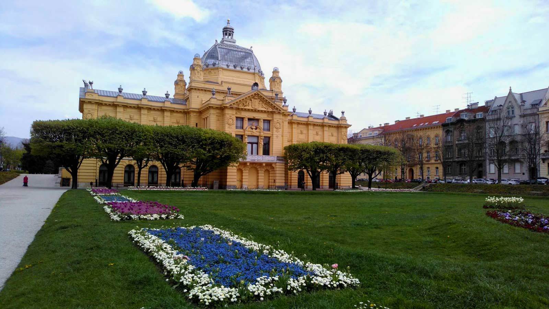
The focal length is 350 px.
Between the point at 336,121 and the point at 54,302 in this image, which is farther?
the point at 336,121

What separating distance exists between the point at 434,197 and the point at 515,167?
42.2m

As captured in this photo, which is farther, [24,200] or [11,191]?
[11,191]

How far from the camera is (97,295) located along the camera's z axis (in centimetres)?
675

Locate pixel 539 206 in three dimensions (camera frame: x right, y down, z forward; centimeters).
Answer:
(1715, 336, 2284)

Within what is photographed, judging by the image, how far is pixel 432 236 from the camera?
12312 mm

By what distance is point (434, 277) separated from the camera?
7.25 m

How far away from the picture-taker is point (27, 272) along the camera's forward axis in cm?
826

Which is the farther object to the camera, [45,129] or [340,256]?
[45,129]

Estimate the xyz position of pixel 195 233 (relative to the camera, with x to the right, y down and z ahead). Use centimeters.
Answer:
(-264, 264, 1184)

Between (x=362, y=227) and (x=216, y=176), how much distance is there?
42557 mm

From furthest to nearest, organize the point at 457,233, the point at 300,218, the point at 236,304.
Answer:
1. the point at 300,218
2. the point at 457,233
3. the point at 236,304

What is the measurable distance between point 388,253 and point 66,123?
38.6m

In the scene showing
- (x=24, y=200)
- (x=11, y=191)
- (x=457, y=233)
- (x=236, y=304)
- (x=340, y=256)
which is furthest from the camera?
(x=11, y=191)

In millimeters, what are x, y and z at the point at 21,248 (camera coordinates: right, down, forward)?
(-7708, 2862, 10766)

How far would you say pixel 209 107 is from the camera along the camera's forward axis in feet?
178

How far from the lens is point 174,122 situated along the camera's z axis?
5694 centimetres

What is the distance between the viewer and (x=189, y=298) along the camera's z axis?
21.4 ft

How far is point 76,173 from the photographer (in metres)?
40.4

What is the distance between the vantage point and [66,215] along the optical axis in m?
15.9

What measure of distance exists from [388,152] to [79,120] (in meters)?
44.8

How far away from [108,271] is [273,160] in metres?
47.8

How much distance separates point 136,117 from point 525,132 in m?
67.5
